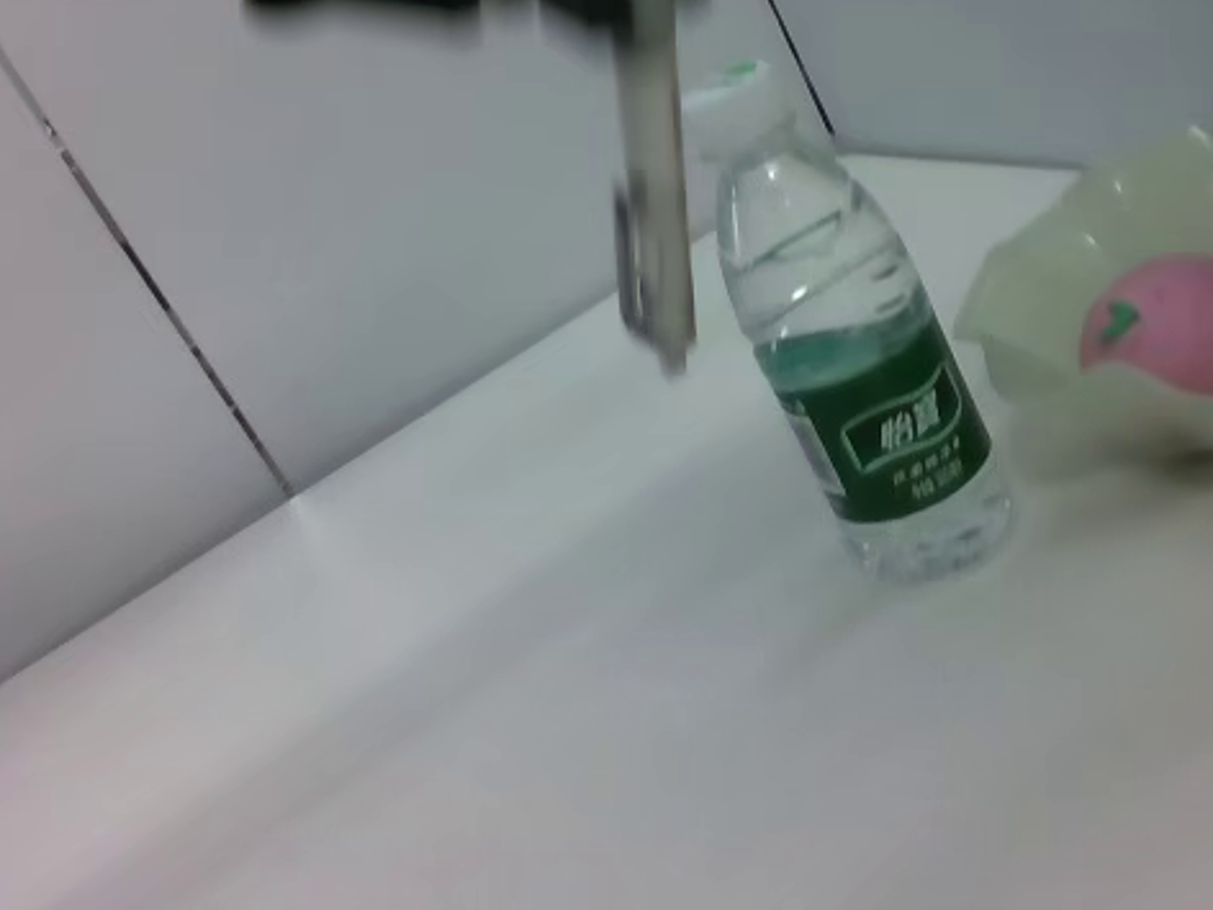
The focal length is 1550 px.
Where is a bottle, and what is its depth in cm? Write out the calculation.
Position in the image: (836, 317)
Opposite edges: (720, 77), (960, 569)
Apparent size = √((960 − 720)² + (569 − 77)²) = 547 px
Real size ≈ 18.2 cm
Distance = focal length × real size ÷ apparent size = 1550 × 18.2 ÷ 547 = 51.6 cm
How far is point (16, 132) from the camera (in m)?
0.800
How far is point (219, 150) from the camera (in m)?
0.849
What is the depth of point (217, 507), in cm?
86.9
